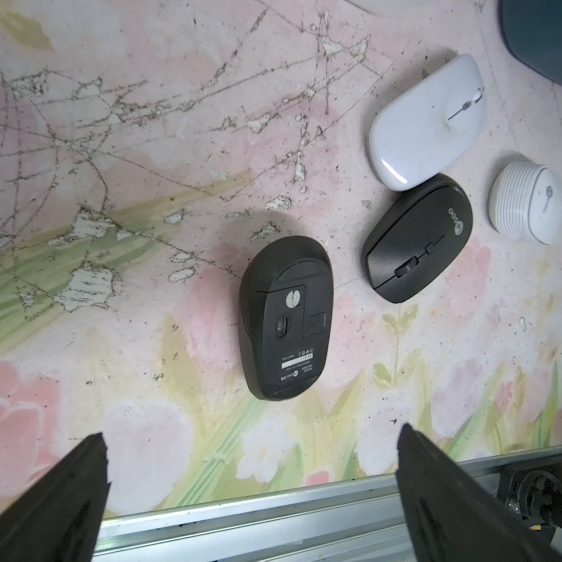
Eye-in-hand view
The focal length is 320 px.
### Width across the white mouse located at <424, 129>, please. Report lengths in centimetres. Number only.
5.6

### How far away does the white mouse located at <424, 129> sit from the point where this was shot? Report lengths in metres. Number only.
0.206

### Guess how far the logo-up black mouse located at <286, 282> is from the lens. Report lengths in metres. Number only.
0.168

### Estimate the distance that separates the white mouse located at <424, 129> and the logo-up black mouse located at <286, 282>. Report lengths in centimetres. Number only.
13.7

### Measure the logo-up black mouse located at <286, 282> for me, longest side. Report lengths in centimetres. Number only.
9.1

